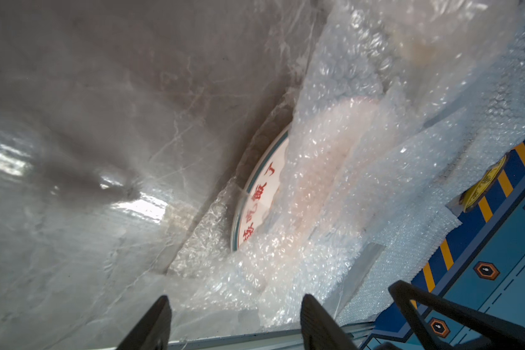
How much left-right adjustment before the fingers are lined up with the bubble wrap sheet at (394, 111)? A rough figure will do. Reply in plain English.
The left-right offset of the bubble wrap sheet at (394, 111) with respect to the end effector is 14 cm right.
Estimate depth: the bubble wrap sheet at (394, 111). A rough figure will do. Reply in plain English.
The depth of the bubble wrap sheet at (394, 111) is 19 cm.
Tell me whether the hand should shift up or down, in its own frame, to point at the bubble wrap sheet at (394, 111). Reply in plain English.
In the gripper frame, the vertical direction toward the bubble wrap sheet at (394, 111) is up.
